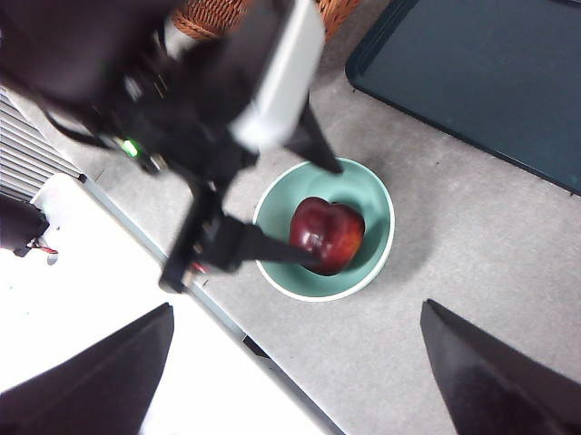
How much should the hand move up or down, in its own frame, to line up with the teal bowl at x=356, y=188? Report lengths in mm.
34 mm down
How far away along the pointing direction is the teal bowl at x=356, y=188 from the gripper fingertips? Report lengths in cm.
About 23.8 cm
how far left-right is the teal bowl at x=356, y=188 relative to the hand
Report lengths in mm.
51 mm to the right
